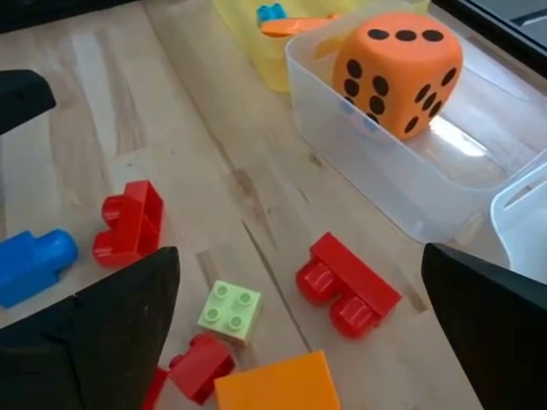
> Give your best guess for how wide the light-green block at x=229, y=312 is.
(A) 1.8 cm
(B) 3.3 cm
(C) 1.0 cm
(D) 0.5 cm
B
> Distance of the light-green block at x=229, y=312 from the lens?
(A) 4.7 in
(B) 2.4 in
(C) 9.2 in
C
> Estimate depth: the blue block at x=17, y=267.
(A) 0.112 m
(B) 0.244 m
B
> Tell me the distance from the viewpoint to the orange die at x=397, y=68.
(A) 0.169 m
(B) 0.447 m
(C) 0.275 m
C
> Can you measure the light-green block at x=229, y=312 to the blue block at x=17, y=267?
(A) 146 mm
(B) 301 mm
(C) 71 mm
A
